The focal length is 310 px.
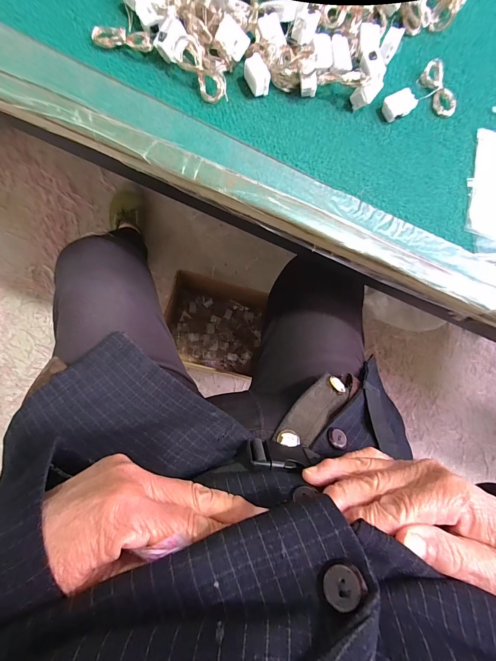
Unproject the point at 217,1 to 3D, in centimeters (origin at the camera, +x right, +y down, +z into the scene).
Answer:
(-2.6, -28.4, 26.4)

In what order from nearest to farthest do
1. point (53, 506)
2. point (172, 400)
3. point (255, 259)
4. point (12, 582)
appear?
point (12, 582) → point (53, 506) → point (172, 400) → point (255, 259)

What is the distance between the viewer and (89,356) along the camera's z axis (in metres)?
0.339

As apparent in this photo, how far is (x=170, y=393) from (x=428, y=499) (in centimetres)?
23.3

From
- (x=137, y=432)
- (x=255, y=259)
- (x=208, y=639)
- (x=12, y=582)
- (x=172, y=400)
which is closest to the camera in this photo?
(x=208, y=639)

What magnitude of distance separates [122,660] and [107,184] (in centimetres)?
92.3

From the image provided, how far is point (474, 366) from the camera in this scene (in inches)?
37.45

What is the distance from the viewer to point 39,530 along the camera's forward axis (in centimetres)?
15.5

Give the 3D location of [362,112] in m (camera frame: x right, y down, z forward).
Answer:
(0.112, -0.214, 0.300)

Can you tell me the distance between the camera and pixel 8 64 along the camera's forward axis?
258 mm

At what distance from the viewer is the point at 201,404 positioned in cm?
30.7

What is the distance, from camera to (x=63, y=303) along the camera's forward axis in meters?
0.374

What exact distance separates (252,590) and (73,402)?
241 millimetres

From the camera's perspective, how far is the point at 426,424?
2.953 feet

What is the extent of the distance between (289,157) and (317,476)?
0.274 metres

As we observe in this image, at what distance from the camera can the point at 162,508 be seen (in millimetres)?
170

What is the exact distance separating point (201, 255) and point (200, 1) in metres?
0.593

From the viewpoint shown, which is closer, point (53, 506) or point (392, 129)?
point (53, 506)

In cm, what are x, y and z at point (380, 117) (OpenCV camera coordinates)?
(13.1, -21.0, 30.2)

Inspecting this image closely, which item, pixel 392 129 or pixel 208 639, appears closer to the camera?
pixel 208 639

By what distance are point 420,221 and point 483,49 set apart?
0.213m

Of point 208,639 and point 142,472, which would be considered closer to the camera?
point 208,639

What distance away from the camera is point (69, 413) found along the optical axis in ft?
0.976
